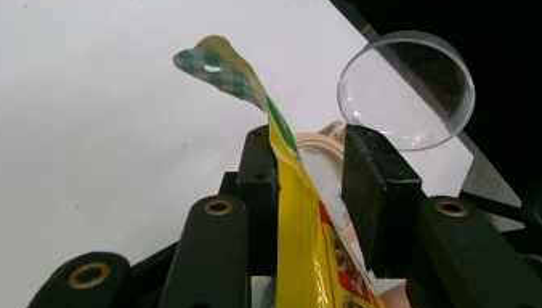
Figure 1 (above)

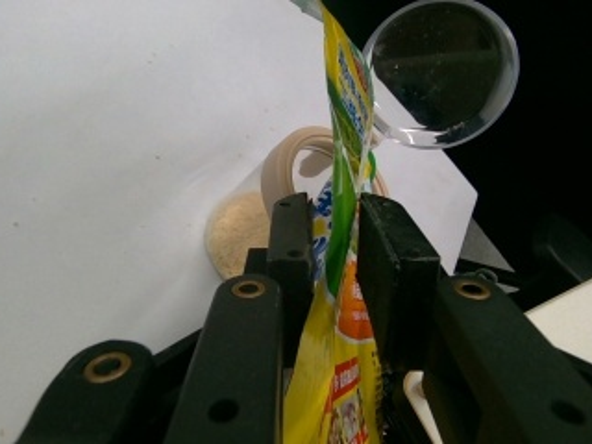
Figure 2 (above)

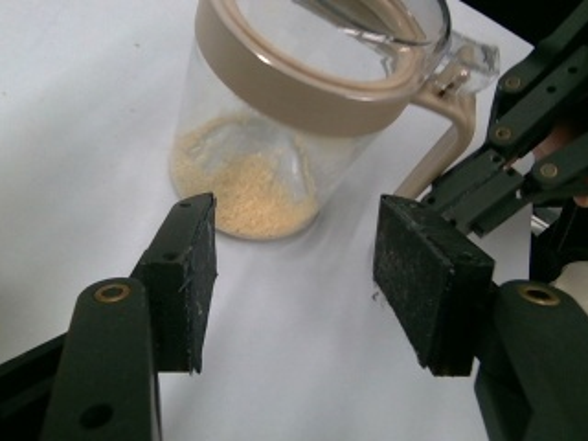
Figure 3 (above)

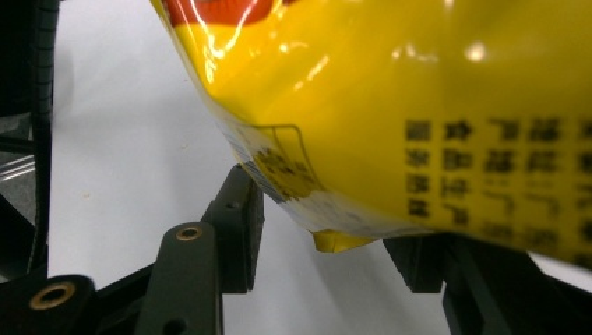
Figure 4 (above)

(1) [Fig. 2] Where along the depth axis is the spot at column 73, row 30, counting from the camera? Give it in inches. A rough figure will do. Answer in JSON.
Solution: {"value_in": 10}
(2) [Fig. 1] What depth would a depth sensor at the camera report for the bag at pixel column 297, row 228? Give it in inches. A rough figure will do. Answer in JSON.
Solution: {"value_in": 3}
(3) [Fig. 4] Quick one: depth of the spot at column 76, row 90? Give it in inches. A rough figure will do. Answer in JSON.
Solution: {"value_in": 9}
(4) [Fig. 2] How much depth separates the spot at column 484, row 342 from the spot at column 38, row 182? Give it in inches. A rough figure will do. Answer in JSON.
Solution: {"value_in": 6}
